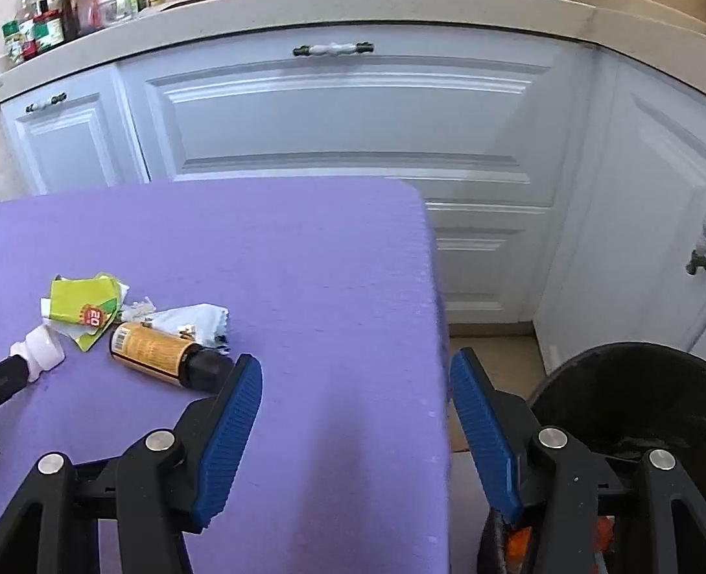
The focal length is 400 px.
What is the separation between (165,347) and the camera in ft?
0.575

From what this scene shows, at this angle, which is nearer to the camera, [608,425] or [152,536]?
[152,536]

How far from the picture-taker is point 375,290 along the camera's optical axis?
0.762 ft

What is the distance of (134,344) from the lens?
177mm

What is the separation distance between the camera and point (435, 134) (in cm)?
59.7

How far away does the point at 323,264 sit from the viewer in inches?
9.92

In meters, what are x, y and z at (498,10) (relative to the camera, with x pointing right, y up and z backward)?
(0.206, 0.384, -0.432)

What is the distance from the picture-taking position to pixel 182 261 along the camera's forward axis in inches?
10.32

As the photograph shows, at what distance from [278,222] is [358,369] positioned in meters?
0.146

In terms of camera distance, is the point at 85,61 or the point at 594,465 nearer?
the point at 594,465

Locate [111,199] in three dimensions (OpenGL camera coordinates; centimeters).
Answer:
(-24.5, 8.5, -34.3)

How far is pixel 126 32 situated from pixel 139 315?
56.8 cm

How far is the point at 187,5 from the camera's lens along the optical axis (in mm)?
453

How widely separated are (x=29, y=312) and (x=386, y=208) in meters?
0.290

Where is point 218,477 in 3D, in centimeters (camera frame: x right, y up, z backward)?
(-2.9, -4.2, -7.7)

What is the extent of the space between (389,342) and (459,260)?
0.601 meters

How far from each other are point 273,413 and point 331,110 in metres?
0.529

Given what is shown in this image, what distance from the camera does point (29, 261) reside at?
0.274 m

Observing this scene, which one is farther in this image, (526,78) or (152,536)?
(526,78)

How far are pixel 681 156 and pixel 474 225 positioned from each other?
16.43 inches

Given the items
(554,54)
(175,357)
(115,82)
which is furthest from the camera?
(115,82)

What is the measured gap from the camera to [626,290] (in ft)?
1.512

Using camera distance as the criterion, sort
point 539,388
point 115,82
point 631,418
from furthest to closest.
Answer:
point 115,82, point 631,418, point 539,388
